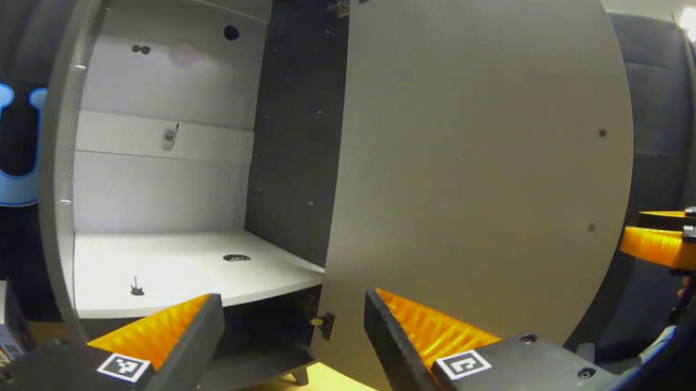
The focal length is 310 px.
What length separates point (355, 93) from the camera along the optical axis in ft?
1.309

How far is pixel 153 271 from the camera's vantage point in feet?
1.120

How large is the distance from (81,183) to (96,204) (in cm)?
5.2

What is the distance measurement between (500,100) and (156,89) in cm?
54.5

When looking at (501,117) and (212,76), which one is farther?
(212,76)

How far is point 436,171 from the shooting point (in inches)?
13.13

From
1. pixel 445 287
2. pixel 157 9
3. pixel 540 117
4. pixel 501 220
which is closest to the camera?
pixel 540 117

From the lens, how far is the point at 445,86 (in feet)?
1.032

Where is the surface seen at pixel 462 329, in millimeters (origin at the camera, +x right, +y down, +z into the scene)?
(53, 68, 115)

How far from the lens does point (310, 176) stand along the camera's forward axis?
1.590 ft

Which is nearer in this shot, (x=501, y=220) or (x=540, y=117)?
(x=540, y=117)

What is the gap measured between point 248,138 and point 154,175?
0.216 metres

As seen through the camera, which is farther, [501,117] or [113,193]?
[113,193]

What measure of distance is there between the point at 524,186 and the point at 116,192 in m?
0.606

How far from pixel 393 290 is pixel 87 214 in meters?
0.522

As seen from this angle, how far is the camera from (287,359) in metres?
0.467

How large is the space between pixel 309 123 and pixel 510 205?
0.341m

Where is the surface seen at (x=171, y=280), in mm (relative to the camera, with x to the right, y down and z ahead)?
(-221, 136, 332)

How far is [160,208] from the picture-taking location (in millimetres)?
488

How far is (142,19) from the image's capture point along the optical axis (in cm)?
37.1

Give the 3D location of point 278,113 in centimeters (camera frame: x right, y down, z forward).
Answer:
(-12.9, -17.7, 54.0)

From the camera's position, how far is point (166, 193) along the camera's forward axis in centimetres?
49.2

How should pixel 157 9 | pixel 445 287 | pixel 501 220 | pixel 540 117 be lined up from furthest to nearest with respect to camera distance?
pixel 157 9 > pixel 445 287 > pixel 501 220 > pixel 540 117
